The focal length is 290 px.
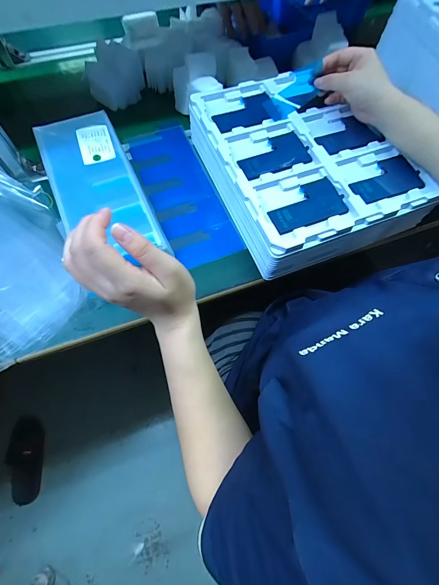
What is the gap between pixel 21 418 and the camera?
92.0 cm

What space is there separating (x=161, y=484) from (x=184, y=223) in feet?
2.802

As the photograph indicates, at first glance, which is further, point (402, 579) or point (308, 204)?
point (308, 204)

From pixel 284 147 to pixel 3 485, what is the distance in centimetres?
117.9

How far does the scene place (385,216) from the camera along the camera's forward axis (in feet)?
1.287

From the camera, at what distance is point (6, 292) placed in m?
0.413

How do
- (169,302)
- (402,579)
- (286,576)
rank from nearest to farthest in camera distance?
(402,579) → (286,576) → (169,302)

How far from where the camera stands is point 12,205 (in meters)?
0.458

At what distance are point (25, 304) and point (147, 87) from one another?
1.633 feet

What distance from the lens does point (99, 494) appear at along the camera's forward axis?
900mm

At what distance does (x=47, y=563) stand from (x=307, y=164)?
1.201 m

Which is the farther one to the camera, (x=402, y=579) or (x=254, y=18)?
(x=254, y=18)

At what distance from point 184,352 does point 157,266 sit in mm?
96

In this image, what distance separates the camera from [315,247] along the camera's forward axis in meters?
0.384

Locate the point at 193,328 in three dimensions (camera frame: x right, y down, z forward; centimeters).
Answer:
(-2.6, 3.7, 29.6)

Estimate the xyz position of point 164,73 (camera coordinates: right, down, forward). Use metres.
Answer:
(-0.126, -0.506, 0.667)

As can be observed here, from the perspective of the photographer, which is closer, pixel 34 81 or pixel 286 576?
pixel 286 576

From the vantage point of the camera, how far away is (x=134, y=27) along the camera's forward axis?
1.915 feet

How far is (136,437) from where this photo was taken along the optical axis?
3.138ft

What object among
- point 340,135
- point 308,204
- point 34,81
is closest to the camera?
point 308,204

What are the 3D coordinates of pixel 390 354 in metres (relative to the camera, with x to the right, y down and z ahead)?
(0.113, 0.041, 0.190)

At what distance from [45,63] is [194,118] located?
16.70 inches

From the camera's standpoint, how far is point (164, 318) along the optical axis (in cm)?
28.5
